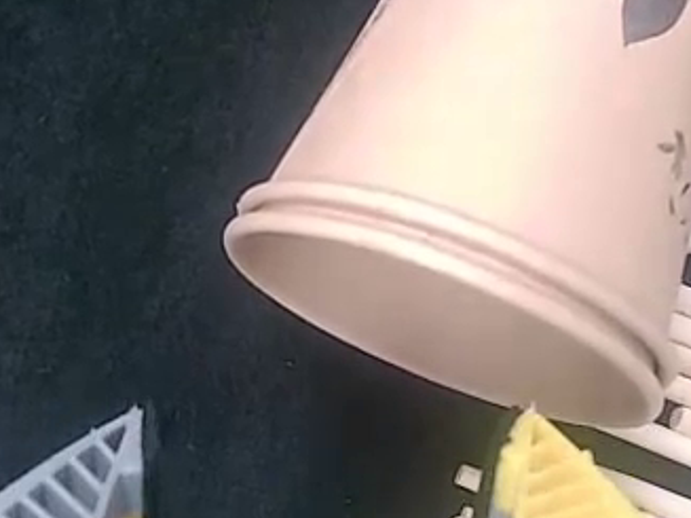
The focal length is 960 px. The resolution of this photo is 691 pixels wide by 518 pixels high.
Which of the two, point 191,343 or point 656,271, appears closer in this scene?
point 656,271

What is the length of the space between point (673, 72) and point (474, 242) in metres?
0.04

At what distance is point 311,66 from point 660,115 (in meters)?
0.08

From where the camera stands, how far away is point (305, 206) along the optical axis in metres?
0.13

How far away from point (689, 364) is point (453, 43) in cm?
9.1

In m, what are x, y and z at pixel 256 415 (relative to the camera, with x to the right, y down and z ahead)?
(-0.018, 0.031, 0.189)

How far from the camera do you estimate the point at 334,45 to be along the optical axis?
198 mm

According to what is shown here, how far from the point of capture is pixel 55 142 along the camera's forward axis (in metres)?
0.19

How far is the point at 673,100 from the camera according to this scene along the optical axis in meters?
0.14

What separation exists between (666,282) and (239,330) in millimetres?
83

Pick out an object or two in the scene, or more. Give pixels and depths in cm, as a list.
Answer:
- tipped cup (529, 165): 13.3 cm

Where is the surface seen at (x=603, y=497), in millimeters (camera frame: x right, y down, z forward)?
(30, 28, 114)

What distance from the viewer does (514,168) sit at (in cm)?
13.2

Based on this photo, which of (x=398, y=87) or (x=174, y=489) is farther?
(x=174, y=489)

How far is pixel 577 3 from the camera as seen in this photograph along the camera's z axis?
0.14m

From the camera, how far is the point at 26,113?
0.19 m

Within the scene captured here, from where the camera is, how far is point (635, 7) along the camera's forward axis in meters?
0.14
